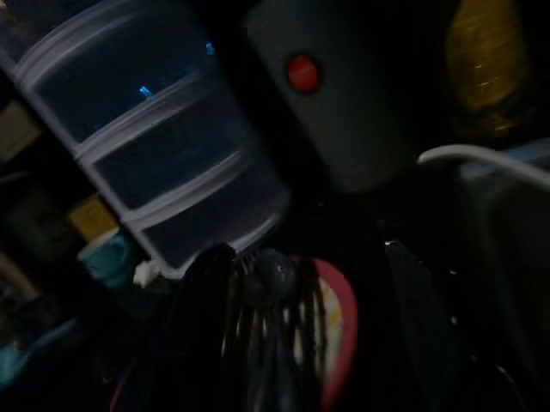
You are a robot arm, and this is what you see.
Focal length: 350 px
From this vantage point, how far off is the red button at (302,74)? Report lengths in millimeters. It's about 381 millimeters away.
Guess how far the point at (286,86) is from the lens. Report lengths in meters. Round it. I'd say 0.40 meters.
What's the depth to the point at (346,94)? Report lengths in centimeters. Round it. It's 38 centimeters away.
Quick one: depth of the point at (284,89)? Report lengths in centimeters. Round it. Maybe 41 centimeters.
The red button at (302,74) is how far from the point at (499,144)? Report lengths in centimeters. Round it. Looks like 23 centimeters.
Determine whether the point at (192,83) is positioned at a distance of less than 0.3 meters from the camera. No
